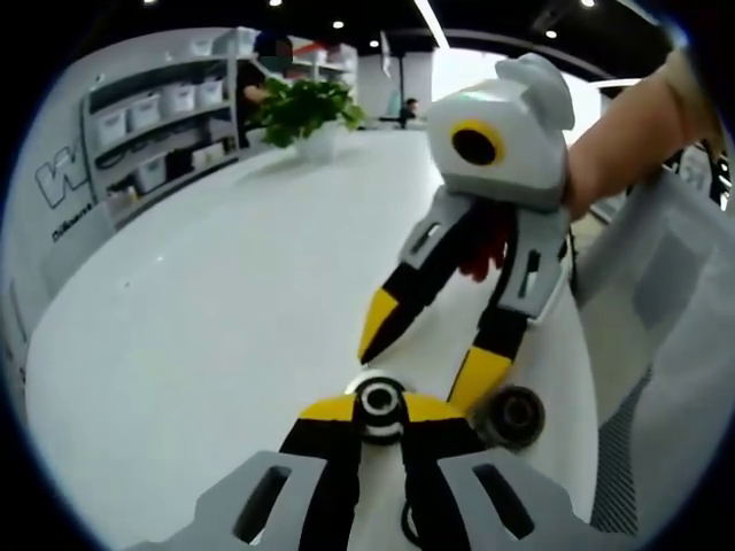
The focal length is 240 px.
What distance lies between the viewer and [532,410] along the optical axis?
0.346 ft

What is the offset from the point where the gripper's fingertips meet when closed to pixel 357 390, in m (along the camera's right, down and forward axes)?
(-0.014, 0.001, 0.009)

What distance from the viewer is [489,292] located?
0.690ft

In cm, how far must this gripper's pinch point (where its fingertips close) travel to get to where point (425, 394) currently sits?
3.9

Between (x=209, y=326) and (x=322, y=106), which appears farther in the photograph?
(x=322, y=106)

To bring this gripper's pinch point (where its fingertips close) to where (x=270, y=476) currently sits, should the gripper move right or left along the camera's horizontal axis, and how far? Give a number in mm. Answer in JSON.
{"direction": "left", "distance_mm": 33}

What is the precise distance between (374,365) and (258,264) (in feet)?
0.595

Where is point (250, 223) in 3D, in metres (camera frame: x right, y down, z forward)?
(-0.202, -0.096, 0.350)

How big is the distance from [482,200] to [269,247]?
25.0cm

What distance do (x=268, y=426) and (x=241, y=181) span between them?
696 millimetres

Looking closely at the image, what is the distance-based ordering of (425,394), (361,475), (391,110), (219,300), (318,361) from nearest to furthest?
(361,475) < (425,394) < (318,361) < (219,300) < (391,110)

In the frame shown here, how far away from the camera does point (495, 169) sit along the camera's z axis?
10.1cm

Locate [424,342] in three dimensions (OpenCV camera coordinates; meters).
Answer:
(0.035, 0.044, 0.172)

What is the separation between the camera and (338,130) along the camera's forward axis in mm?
658

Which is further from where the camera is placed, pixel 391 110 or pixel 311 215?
pixel 391 110

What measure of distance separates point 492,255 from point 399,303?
7.9 centimetres

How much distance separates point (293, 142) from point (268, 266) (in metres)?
0.590

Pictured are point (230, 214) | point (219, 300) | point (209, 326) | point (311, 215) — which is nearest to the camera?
point (209, 326)

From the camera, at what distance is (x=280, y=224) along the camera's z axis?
0.335 meters

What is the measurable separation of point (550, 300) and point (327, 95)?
72.4 cm

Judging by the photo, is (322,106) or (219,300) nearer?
(219,300)

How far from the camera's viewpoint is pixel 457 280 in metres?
0.224

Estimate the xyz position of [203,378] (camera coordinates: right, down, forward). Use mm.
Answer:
(-133, 74, 144)

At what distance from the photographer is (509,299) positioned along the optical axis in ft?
0.350

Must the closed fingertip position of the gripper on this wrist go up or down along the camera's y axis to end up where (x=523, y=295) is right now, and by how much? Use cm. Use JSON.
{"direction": "up", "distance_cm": 5.2}

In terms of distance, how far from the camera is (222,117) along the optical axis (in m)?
1.772

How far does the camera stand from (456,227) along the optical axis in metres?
0.146
